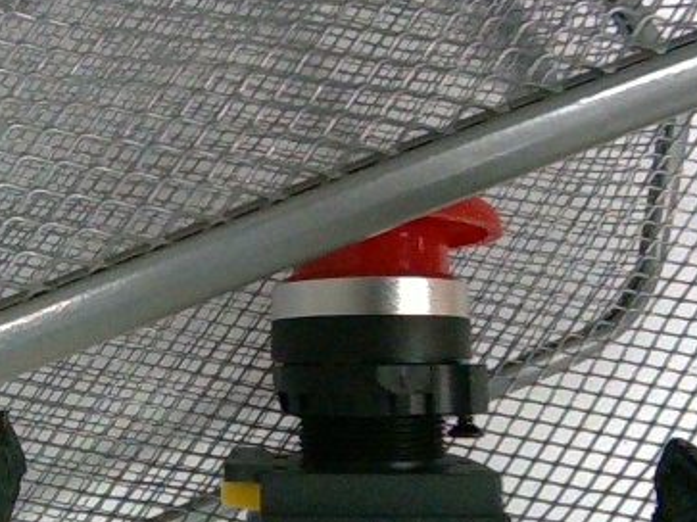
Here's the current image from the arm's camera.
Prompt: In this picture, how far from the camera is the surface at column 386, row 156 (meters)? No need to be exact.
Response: 0.10 m.

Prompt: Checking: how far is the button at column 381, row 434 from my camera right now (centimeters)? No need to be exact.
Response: 10 cm.

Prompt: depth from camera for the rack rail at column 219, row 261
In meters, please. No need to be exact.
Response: 0.10 m.

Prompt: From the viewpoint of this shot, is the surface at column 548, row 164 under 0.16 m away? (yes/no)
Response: Yes.

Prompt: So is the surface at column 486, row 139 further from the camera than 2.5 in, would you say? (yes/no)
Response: Yes.

